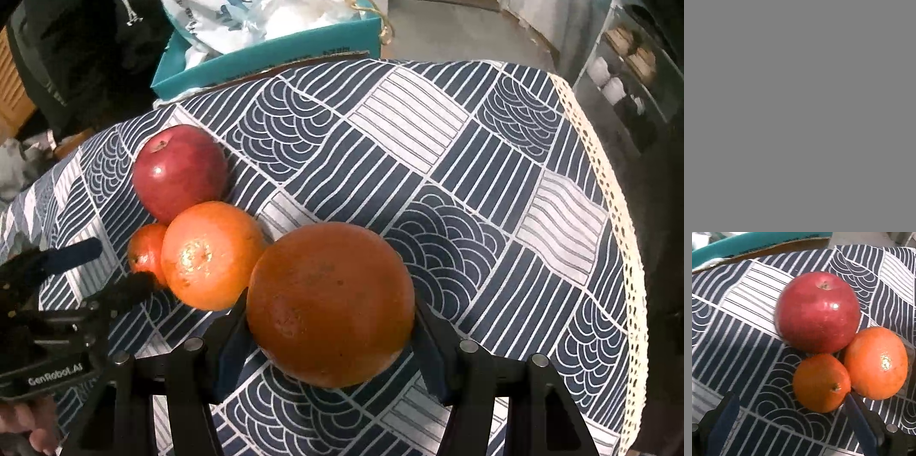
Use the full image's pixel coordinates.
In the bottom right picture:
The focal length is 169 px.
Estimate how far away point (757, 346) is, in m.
0.152
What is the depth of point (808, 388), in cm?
11.5
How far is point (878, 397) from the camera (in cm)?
12.0
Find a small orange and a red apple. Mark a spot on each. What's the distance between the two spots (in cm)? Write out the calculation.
Small orange: pixel (821, 383), depth ≈ 11.2 cm
Red apple: pixel (817, 311), depth ≈ 11.2 cm
Gap in the image plane ≈ 4.9 cm
Depth gap = 11.2 - 11.2 = 0.0 cm
Total distance = √(gap in the image plane² + depth gap²) = √(4.9² + 0.0²) = 4.9 cm
